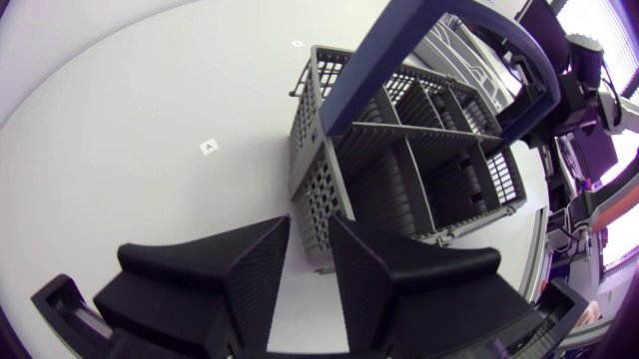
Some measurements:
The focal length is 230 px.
(1) I'd like to know the distance between point column 482, row 92 and point column 195, row 214.
(a) 61 cm
(b) 110 cm
Solution: a
(2) I'd like to know the distance between point column 403, row 109 and point column 420, row 221.
(a) 8 cm
(b) 14 cm
Solution: b
(3) I'd like to know the distance between point column 383, row 78 and point column 147, row 86.
(a) 6 cm
(b) 14 cm
(c) 30 cm
Solution: c
(4) Which is more close to camera, point column 386, row 65 or point column 420, row 221?
(a) point column 420, row 221
(b) point column 386, row 65
Solution: b
(5) What's the camera's distance to point column 195, row 214?
(a) 34 cm
(b) 19 cm
(c) 10 cm
Solution: b
(6) How far off is point column 383, row 78 from whoever took this picture?
(a) 10 cm
(b) 14 cm
Solution: a
